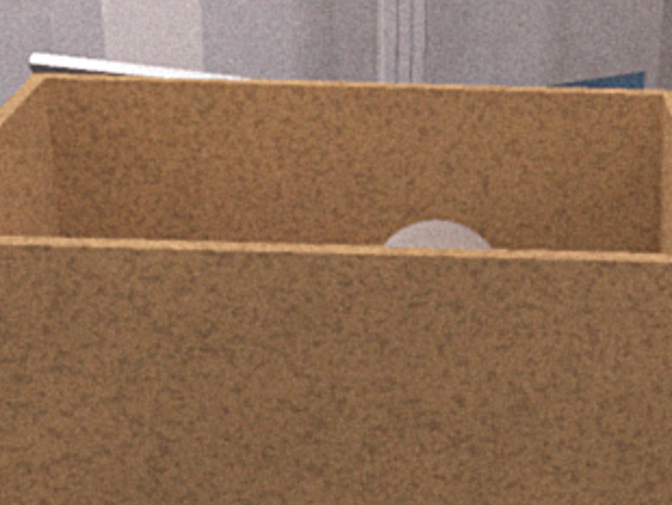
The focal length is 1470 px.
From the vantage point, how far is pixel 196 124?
70.0cm

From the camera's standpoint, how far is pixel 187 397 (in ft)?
1.759

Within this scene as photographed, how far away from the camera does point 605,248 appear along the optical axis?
0.706m

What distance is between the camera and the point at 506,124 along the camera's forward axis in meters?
0.686

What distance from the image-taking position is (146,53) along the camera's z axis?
2.432 m

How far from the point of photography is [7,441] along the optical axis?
550 mm

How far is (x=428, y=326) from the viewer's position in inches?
20.32

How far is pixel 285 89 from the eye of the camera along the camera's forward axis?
2.261ft

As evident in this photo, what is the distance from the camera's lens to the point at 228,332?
20.64 inches
